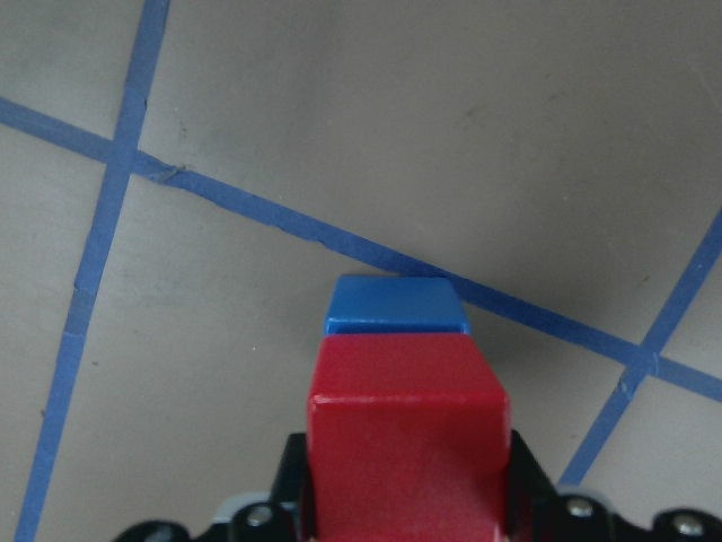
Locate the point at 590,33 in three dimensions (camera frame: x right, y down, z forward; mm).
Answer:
(82, -86, 192)

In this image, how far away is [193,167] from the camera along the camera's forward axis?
0.210 m

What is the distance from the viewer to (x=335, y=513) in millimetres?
131

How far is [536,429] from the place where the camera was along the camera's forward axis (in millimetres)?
239

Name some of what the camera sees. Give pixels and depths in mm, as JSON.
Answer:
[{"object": "blue block", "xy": [394, 308], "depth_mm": 183}, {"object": "red block", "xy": [406, 435], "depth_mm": 128}]

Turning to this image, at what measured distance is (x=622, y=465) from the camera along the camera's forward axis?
242 millimetres

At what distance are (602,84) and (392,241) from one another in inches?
3.94

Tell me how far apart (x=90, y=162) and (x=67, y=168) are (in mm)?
11

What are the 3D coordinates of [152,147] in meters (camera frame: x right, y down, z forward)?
(-0.086, -0.048, 0.208)

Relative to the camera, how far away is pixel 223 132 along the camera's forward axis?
206 mm

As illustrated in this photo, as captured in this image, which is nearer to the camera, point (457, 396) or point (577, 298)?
point (457, 396)

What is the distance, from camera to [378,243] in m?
0.216

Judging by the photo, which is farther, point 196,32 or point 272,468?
point 272,468

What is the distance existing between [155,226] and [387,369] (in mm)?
129

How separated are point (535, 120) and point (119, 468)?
24.6 centimetres

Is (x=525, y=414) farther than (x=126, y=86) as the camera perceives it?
Yes

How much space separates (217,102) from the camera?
7.97 inches

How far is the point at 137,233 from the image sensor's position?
218 mm
